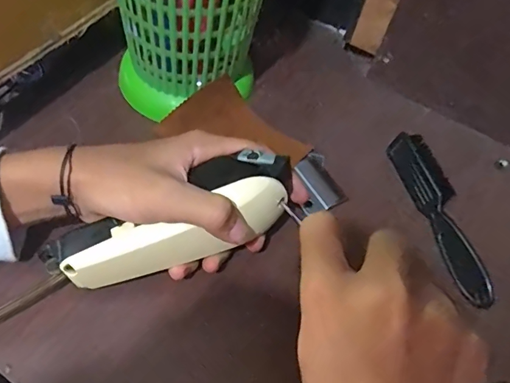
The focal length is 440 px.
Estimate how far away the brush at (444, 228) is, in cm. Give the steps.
Edge pixels: (400, 133), (491, 306)
True size parallel to the image plane ≈ 14.2 cm
Size in pixels = sqrt((491 - 400)^2 + (306 - 133)^2) = 195 px
Depth = focal length * true size / size in pixels = 440 * 14.2 / 195 = 32.0 cm
